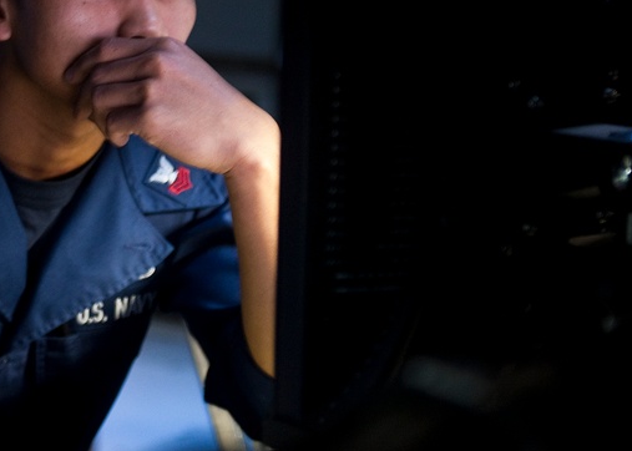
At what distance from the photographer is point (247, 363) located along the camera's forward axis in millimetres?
1408

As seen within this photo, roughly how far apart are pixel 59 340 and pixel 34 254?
3.9 inches

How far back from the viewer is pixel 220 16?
337 centimetres

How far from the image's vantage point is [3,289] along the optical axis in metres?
1.44

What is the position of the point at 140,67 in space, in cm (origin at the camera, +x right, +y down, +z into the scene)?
(-17, -15, 127)

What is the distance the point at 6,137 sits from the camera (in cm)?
149

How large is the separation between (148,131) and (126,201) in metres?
0.32

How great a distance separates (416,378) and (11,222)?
776mm

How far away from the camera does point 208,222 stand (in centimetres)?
160

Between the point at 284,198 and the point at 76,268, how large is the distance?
0.62 metres

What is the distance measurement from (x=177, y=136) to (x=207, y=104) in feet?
0.13

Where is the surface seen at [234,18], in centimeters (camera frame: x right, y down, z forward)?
(-20, -52, 335)

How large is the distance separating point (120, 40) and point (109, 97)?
10 centimetres

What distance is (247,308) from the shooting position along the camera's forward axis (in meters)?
1.38

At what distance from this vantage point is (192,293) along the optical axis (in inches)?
61.9

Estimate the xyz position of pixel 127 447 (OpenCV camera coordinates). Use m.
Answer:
(-0.39, 0.47, 2.86)

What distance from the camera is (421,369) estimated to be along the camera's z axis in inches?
32.8

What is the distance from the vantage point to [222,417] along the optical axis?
5.24 feet
